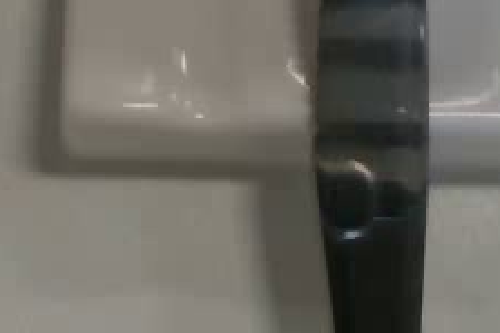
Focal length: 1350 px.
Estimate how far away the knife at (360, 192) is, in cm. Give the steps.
Actual size ≈ 1.6 cm
Opposite edges: (318, 192), (425, 192)
Size in pixels = 425 - 318 = 107 px
Distance = focal length * actual size / size in pixels = 1350 * 1.6 / 107 = 20.2 cm
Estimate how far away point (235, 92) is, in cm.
20.8
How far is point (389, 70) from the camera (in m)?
0.20
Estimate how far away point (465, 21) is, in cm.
20.9
